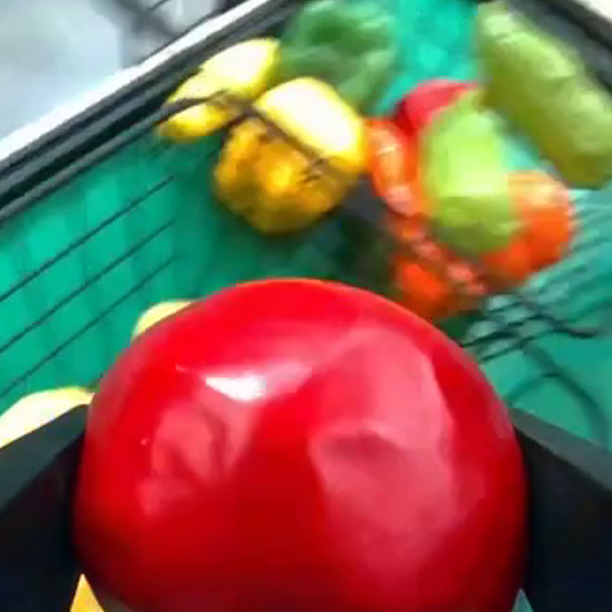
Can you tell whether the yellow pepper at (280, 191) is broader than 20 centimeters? no
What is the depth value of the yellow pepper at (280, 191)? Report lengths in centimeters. 34.2
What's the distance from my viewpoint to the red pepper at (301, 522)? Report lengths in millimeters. 73
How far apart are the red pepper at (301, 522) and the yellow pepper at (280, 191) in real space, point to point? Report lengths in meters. 0.287
